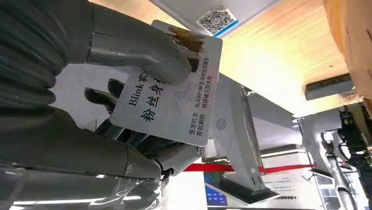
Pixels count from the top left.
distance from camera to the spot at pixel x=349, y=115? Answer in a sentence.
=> It's roughly 1.70 meters from the lens.
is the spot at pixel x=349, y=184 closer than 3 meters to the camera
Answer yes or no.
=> Yes.
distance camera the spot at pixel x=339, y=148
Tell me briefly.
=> 1.69 meters.
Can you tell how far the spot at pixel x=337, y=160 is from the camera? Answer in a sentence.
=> I'd estimate 1.70 meters.
